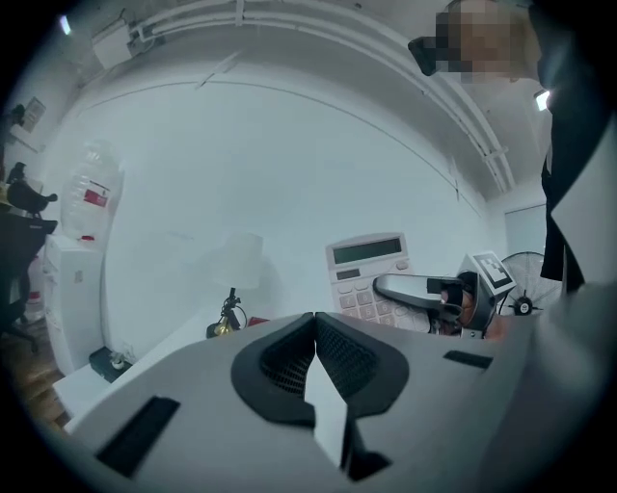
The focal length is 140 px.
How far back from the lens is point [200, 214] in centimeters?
55.2 cm.
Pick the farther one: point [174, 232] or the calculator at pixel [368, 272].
Point [174, 232].
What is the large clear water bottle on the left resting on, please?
A white water dispenser
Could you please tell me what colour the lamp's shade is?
The lamp's shade is white.
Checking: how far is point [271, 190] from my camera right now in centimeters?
64.5 cm.
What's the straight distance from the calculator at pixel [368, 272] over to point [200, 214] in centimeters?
69.8 cm.
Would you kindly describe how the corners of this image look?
Black, outside a round fisheye view
